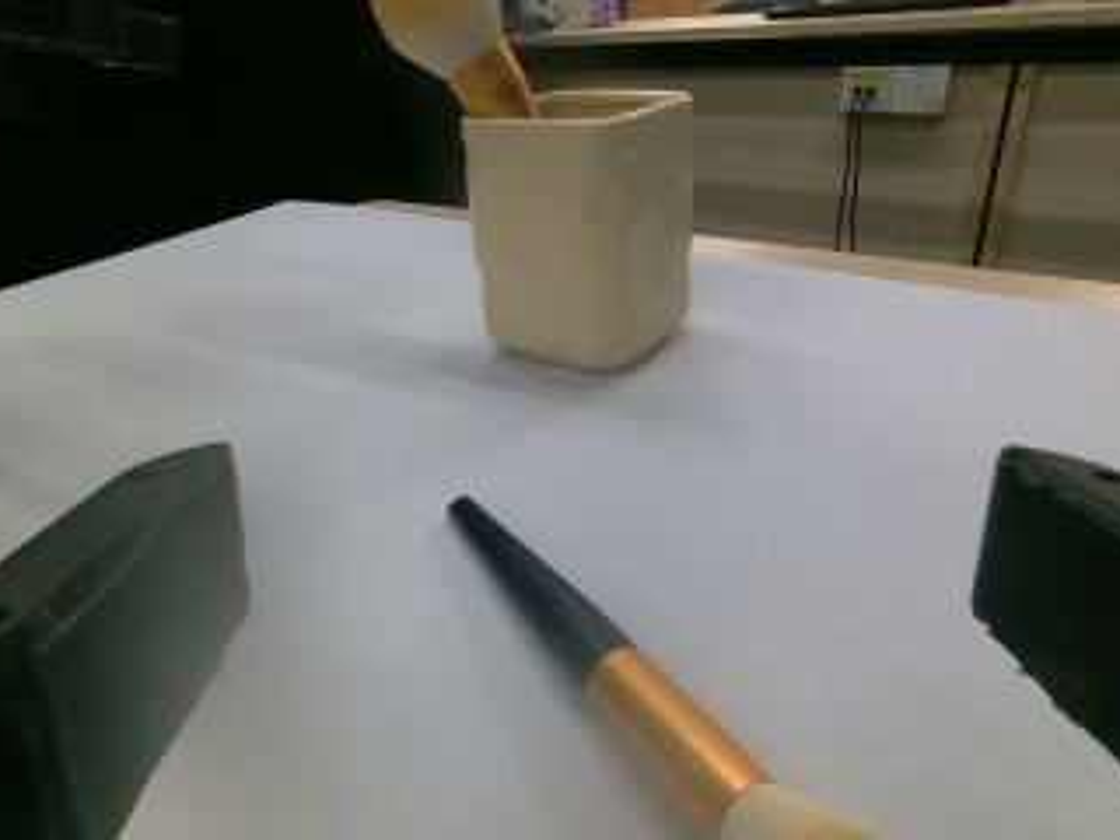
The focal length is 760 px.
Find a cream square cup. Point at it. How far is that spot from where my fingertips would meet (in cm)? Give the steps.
Where the fingertips would meet: pixel (597, 463), depth ≈ 11.2 cm
Cream square cup: pixel (579, 222), depth ≈ 30.0 cm
Forward = object depth - fingertip depth = 30.0 - 11.2 = 18.8 cm
Right of the fingertips ≈ 0.8 cm
Down from the fingertips ≈ -8.4 cm
Straight-line distance = √(forward² + right² + down²) = √(18.8² + 0.8² + (-8.4)²) = 20.6 cm
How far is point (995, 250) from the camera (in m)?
1.33
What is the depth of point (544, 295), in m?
0.33
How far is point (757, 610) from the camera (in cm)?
20.7
